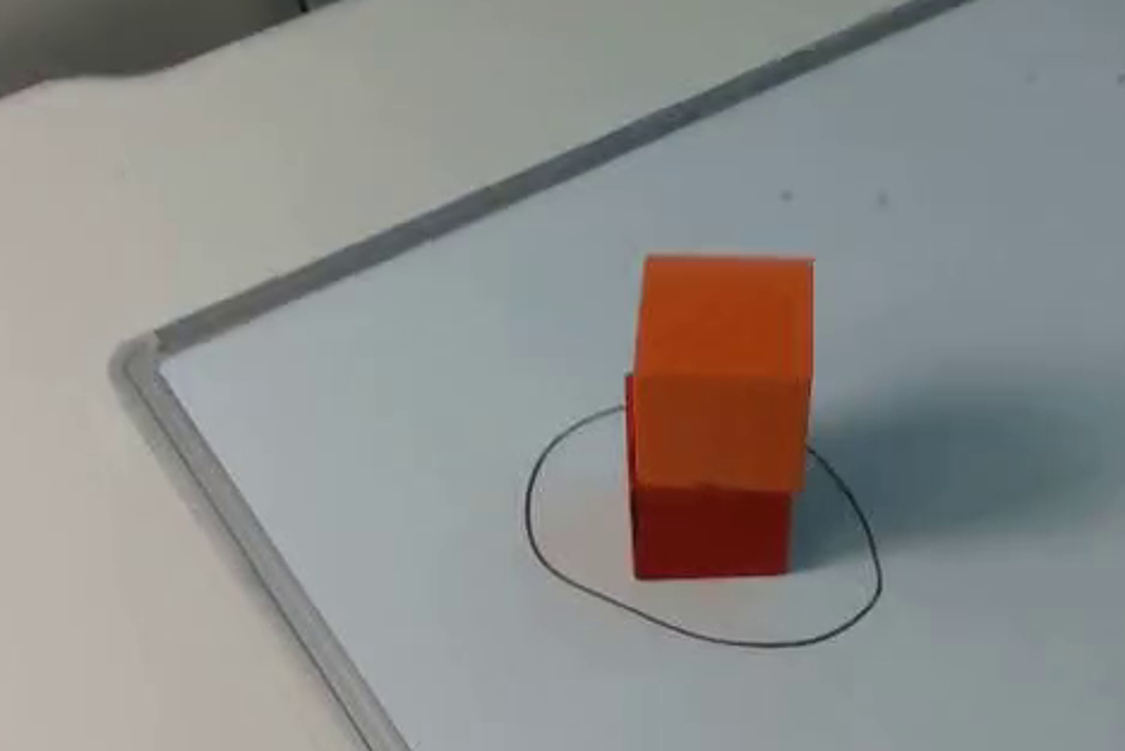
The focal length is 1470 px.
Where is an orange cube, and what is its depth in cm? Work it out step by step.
Pixel: (725, 325)
Opposite edges: (717, 485), (728, 257)
Span in the image = √((728 − 717)² + (485 − 257)²) = 228 px
Real span ≈ 6.6 cm
Distance from the camera = focal length × real span ÷ span in the image = 1470 × 6.6 ÷ 228 = 42.6 cm
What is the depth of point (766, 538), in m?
0.461
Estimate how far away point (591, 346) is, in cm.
55.9
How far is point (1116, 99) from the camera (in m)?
0.630
